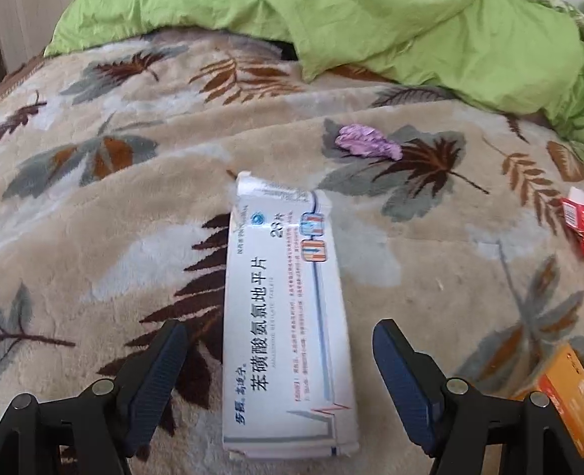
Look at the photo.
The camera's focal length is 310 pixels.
Operator: Measured from the camera, is point (x=114, y=249) farther than point (x=248, y=63)? Return a boolean.
Robot: false
Operator: Camera-wise, point (x=229, y=383) or point (x=142, y=76), which is closer? Reply in plain English.
Robot: Point (x=229, y=383), I think.
Operator: Can you tell me which is farther away, point (x=307, y=172) or point (x=126, y=30)? Reply in plain English.
Robot: That would be point (x=126, y=30).
Operator: I'd like to know the distance between point (x=126, y=30) and point (x=142, y=76). Reply in plain English.
Robot: Straight line: 14.1cm.
Operator: Let me know whether point (x=473, y=68) is farther from the camera than 10cm. Return a boolean.
Robot: true
Operator: I want to know how far point (x=307, y=172) is from point (x=229, y=383). Reply in plain English.
Robot: Close to 14.2cm.
